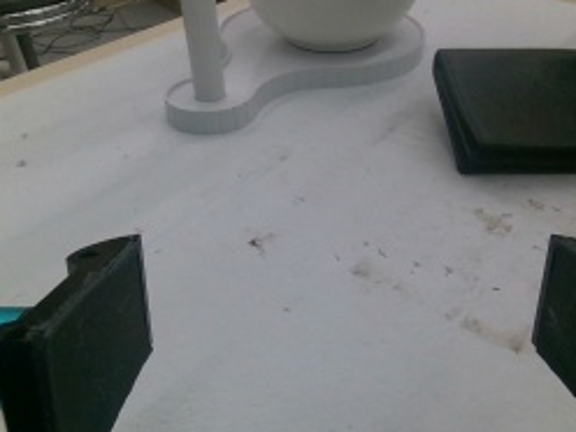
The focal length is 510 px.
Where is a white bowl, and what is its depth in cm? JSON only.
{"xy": [328, 15], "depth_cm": 34.0}
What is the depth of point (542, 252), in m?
0.234
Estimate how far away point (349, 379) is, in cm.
18.3
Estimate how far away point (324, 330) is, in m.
0.199
